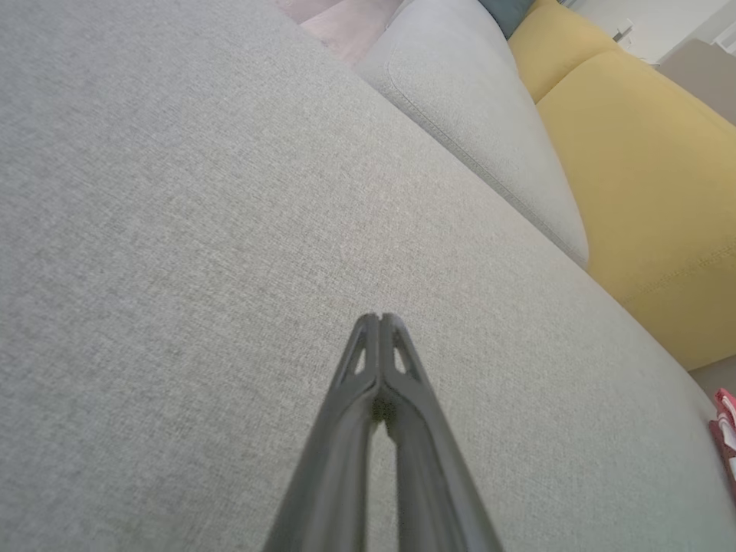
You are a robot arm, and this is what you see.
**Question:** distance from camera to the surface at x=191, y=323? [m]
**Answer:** Around 0.148 meters.

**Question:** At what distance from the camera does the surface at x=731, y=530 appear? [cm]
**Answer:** 33.5 centimeters from the camera.

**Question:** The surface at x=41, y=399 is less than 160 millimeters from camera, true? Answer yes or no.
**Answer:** Yes

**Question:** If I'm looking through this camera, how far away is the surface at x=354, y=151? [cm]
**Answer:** 28.0 centimeters from the camera.

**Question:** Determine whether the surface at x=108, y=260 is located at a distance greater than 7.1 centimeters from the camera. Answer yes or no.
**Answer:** Yes

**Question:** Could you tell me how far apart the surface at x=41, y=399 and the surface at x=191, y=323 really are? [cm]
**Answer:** My estimate is 5.1 centimeters.

